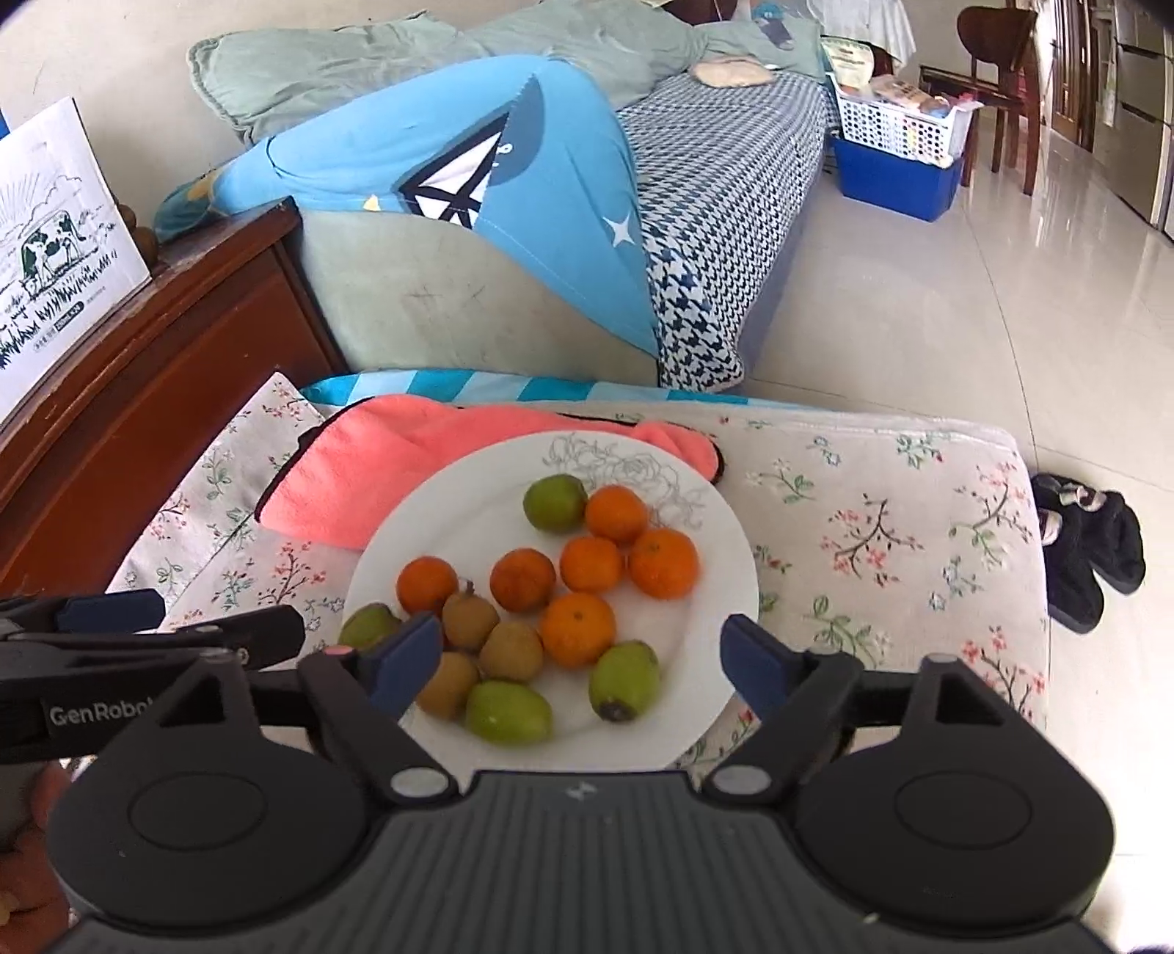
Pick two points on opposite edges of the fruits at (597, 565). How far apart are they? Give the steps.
Physical size: about 3.0 cm
Endpoints: (559, 561), (624, 569)
Size in pixels = sqrt((624 - 559)^2 + (569 - 561)^2) = 65 px
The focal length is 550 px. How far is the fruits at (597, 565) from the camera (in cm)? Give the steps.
Depth = focal length * physical size / size in pixels = 550 * 3.0 / 65 = 25.4 cm
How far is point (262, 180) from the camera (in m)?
0.379
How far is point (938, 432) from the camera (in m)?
0.291
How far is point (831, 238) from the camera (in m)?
1.196
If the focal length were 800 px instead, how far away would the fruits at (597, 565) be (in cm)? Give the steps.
Depth = focal length * physical size / size in pixels = 800 * 3.0 / 65 = 36.9 cm
